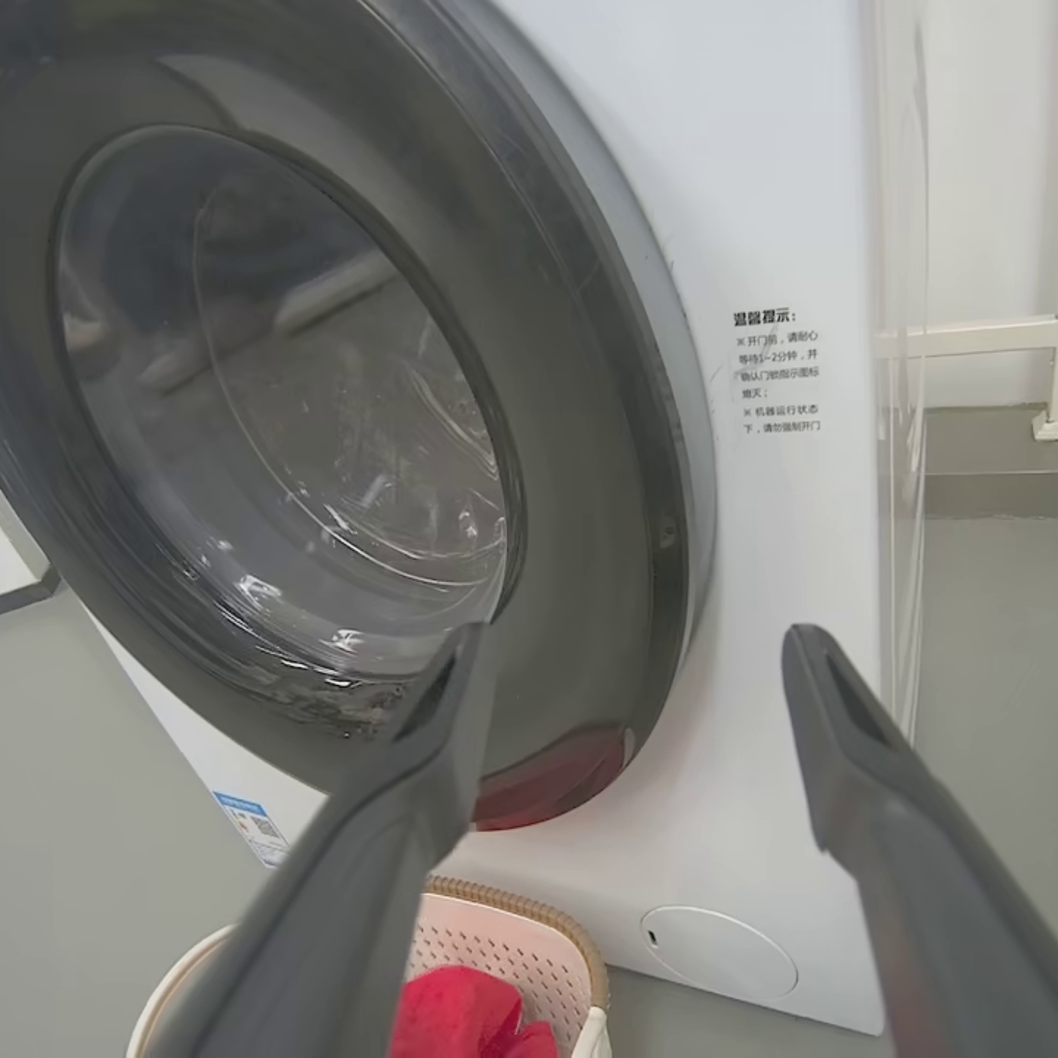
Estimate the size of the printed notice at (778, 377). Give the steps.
Physical size: about 4.5 cm
Edges: (778, 307), (778, 435)
Size in pixels = 435 - 307 = 128 px
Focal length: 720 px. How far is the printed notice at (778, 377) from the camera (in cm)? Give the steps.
Distance = focal length * physical size / size in pixels = 720 * 4.5 / 128 = 25.3 cm
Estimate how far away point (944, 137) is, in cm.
85.4
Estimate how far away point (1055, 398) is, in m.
0.930
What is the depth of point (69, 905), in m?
0.691
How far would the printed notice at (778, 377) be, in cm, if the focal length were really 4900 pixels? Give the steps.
Distance = focal length * physical size / size in pixels = 4900 * 4.5 / 128 = 172.3 cm
